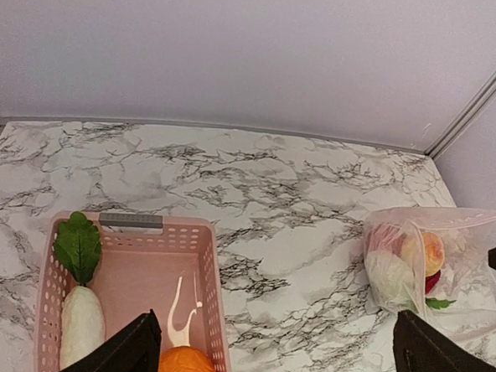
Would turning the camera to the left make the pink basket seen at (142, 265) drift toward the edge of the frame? no
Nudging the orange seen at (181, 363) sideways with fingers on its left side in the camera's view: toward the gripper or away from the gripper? toward the gripper
